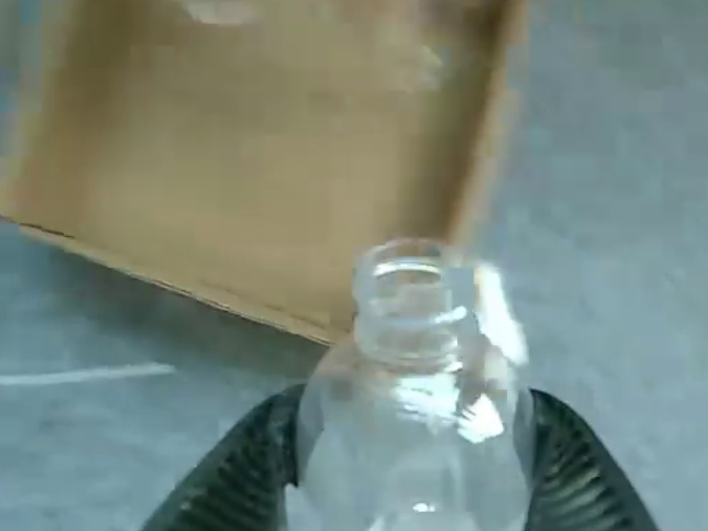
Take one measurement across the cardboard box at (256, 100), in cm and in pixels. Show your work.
Real span ~ 15.8 cm
Endpoints: (44, 33), (487, 174)
Span in the image = sqrt((487 - 44)**2 + (174 - 33)**2) = 465 px
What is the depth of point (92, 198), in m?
0.243
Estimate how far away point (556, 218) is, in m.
0.276
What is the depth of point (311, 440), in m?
0.113
